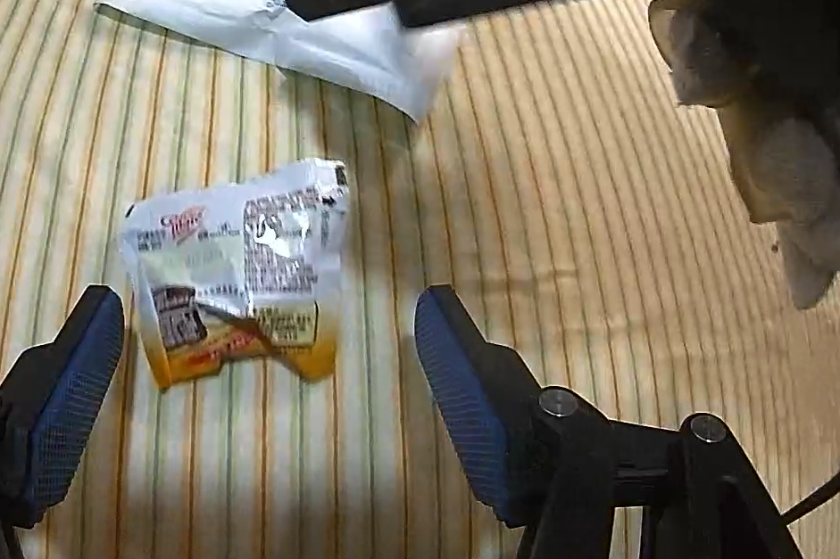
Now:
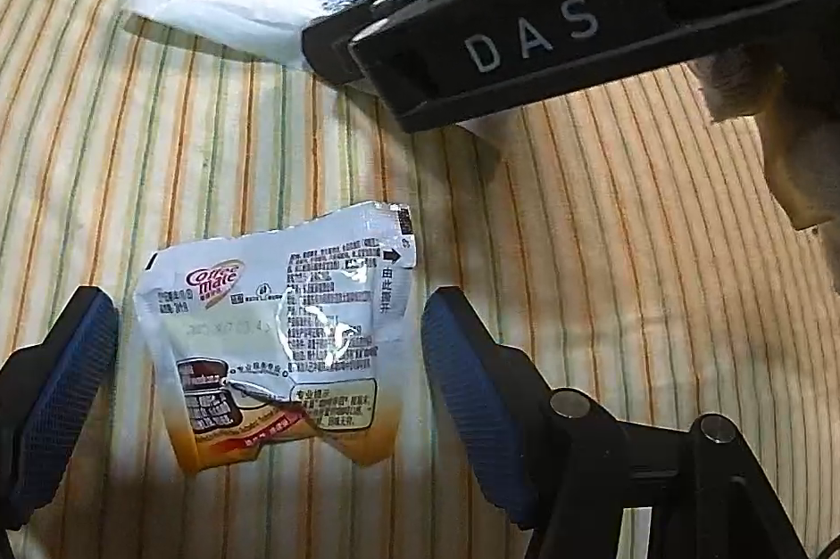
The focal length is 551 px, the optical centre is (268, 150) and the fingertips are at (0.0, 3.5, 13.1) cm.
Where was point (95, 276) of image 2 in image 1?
[82, 224]
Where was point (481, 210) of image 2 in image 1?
[408, 172]
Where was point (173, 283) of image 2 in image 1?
[149, 225]
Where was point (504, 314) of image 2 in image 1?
[429, 261]
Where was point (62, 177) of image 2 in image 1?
[52, 140]
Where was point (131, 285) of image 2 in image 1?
[113, 228]
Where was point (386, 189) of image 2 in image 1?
[326, 151]
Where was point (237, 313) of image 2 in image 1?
[203, 247]
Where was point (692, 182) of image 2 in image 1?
[604, 153]
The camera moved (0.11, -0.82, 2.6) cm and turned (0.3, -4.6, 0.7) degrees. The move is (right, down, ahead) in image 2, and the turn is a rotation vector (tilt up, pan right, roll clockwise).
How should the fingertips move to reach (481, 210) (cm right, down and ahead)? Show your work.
Same point in image 1: (408, 172)
Lens distortion: small
With the camera's turn undone = (408, 172) rotated by (-0.3, 4.6, -0.7) degrees = (457, 173)
Disparity in y = 173 − 210 = -37 px
Pixels from centre = 173 − 150 = 23 px
Depth = (focal length × move down − pixels from centre × move ahead) / disparity = (551 × (-0.82) − 23 × 2.6) / (-37) = (-451.82 − 59.8) / (-37) = -511.62 / (-37) = 13.8 cm
Right of the camera ≈ 5.7 cm
Down from the camera ≈ 1.6 cm
Offset = (right, down, depth) − fingertips = (5.7, 1.6, 13.8) − (0.0, 3.5, 13.1) = (5.7, -1.9, 0.7) cm
If I closed now, would that point be between the fingertips? no
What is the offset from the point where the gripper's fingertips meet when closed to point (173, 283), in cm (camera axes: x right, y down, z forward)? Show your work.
Same point in image 1: (149, 225)
Lens distortion: small
With the camera's turn undone = (149, 225) rotated by (-0.3, 4.6, -0.7) degrees = (195, 228)
Disparity in y = 228 − 283 = -55 px
Pixels from centre = 228 − 150 = 78 px
Depth = (focal length × move down − pixels from centre × move ahead) / disparity = (551 × (-0.82) − 78 × 2.6) / (-55) = (-451.82 − 202.8) / (-55) = -654.62 / (-55) = 11.9 cm
Right of the camera = (x − centre x) × depth / focal length = (173 − 268) × 11.9 / 551 = -2.1 cm
Down from the camera = (y − centre y) × depth / focal length = (283 − 150) × 11.9 / 551 = 2.9 cm
Offset = (right, down, depth) − fingertips = (-2.1, 2.9, 11.9) − (0.0, 3.5, 13.1) = (-2.1, -0.6, -1.2) cm
If I closed now, would that point be between the fingertips? maybe
